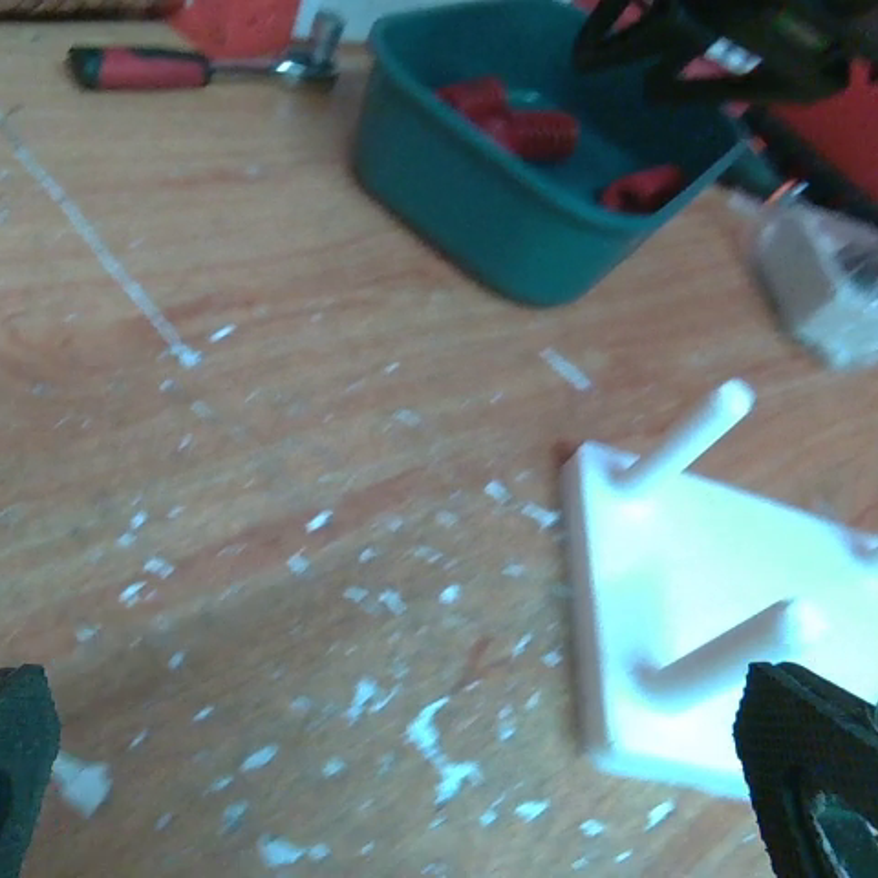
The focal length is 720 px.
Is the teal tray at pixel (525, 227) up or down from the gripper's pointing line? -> up
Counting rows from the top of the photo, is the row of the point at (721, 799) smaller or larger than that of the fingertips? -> larger
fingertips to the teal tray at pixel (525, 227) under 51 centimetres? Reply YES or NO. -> YES
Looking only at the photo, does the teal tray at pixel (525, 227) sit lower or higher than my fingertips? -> higher
